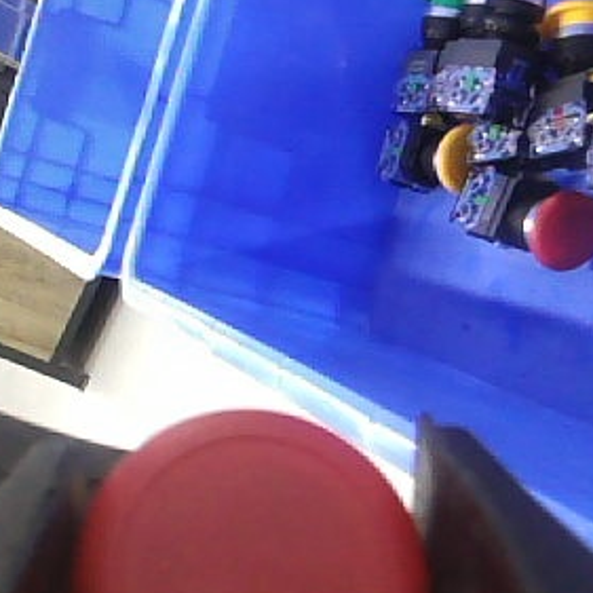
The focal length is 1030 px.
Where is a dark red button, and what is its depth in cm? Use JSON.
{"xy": [250, 575], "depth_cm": 9.6}
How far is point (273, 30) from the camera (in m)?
0.606
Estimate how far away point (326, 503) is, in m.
0.100
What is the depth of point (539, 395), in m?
0.492
